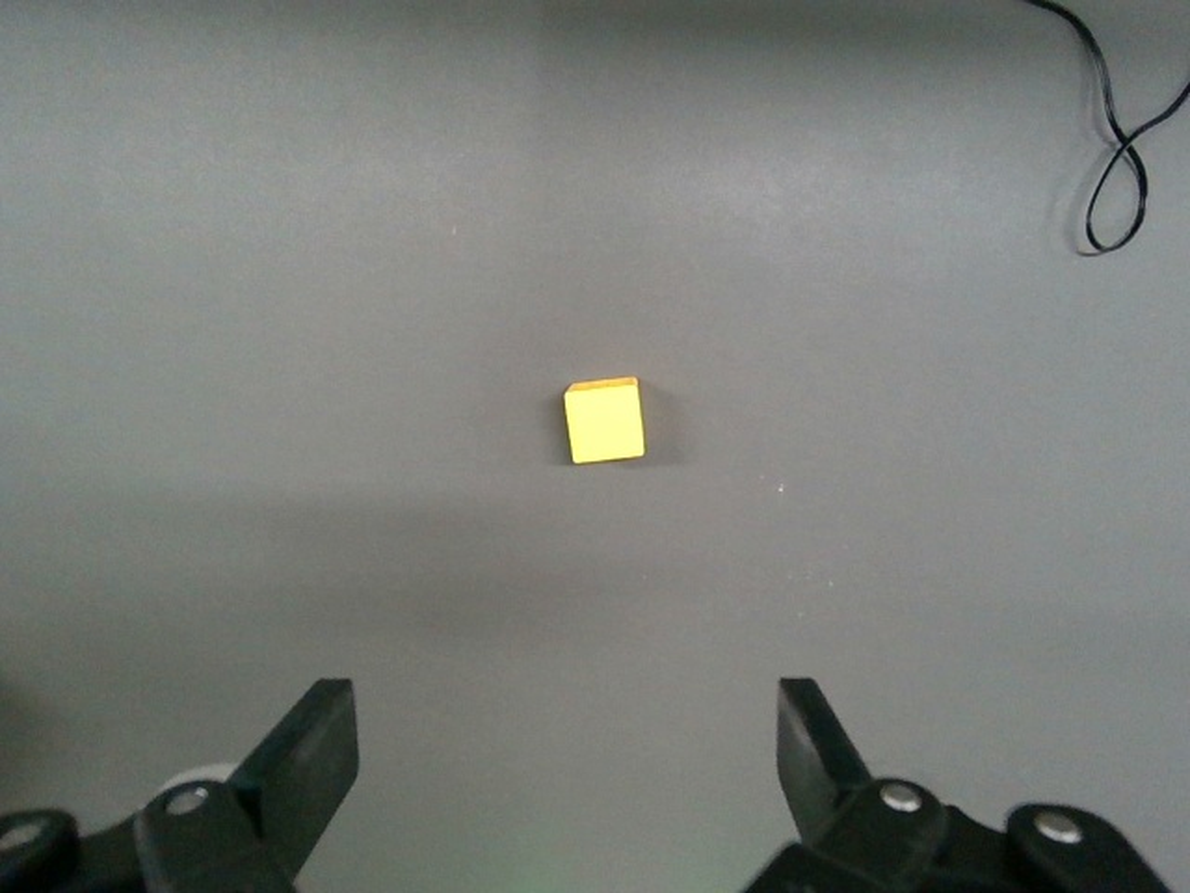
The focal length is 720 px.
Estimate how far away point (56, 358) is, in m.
0.56
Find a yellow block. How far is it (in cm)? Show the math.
Location: (607, 421)
Edge pixels: (600, 379), (608, 461)
Apparent size = sqrt((608 - 600)**2 + (461 - 379)**2) = 82 px
Physical size ~ 5.7 cm
Distance = focal length * physical size / apparent size = 720 * 5.7 / 82 = 50.0 cm
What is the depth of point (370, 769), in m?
0.62
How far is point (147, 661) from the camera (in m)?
0.61
